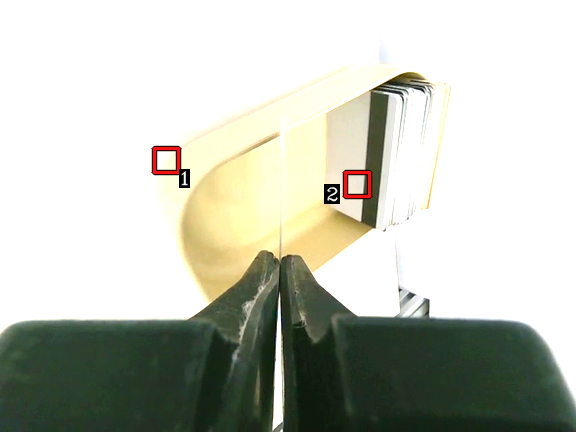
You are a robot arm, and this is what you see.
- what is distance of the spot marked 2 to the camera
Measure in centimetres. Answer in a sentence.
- From where the picture was taken, the spot marked 2 is about 24 centimeters away.
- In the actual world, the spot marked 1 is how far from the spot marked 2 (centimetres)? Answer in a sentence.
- The direct distance between the spot marked 1 and the spot marked 2 works out to 12 centimeters.
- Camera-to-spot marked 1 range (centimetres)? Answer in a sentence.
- Looking through the camera, the spot marked 1 is about 19 centimeters away.
